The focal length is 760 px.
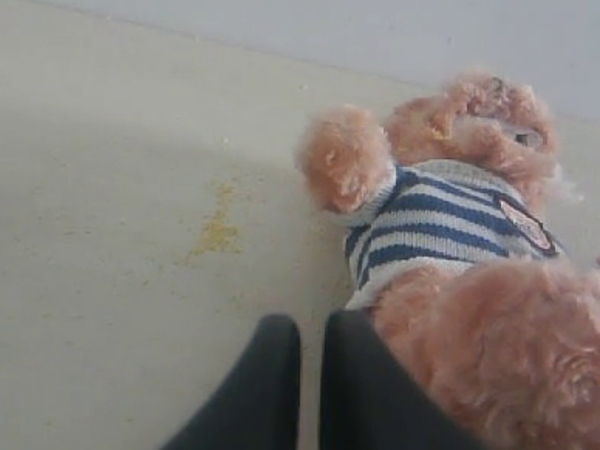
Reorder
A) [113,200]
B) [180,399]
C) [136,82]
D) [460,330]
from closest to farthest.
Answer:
[460,330] → [180,399] → [113,200] → [136,82]

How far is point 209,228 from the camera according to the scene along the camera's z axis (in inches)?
17.66

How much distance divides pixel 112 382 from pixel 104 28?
1.288 ft

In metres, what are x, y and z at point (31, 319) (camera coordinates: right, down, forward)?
(-0.126, 0.044, 0.363)

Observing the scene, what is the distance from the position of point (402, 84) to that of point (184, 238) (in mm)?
319

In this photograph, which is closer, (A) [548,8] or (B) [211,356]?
(B) [211,356]

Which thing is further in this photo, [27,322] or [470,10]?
[470,10]

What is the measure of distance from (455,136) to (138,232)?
0.189 metres

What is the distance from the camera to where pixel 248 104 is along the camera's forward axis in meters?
0.586

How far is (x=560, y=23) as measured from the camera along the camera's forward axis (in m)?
0.636

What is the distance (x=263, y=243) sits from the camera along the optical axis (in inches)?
17.58

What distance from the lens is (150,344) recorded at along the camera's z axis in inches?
14.39

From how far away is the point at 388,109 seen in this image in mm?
632

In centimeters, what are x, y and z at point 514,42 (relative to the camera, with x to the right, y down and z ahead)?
(18.5, -15.7, 65.0)

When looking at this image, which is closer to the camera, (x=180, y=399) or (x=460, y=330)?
(x=460, y=330)

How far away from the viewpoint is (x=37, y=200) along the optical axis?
43.8 centimetres

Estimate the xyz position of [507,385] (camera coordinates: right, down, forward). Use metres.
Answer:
(0.064, 0.049, 0.235)

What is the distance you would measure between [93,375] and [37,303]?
0.053 m

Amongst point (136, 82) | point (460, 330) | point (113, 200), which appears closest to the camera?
point (460, 330)

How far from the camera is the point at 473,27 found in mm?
643

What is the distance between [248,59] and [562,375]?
48.1cm

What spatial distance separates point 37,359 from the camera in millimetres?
345

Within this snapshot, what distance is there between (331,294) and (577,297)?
198 millimetres
